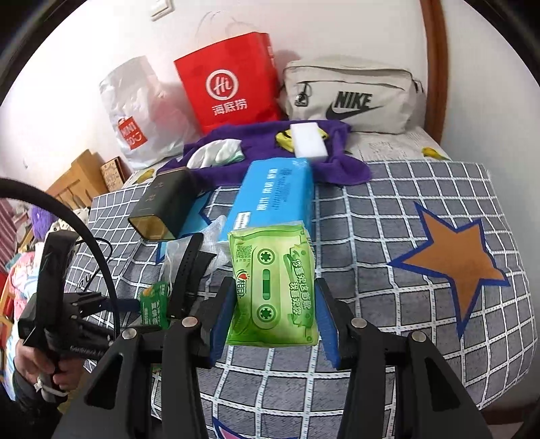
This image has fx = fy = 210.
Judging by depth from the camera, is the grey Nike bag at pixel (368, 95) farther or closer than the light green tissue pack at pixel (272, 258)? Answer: farther
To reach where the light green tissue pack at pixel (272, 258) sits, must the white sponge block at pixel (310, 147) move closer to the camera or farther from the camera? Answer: closer
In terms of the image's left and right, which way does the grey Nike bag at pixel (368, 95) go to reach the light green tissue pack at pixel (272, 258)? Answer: left
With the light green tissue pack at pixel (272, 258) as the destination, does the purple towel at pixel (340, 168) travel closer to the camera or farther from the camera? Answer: closer
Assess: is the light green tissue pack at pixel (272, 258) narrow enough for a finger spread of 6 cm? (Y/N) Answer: Y.
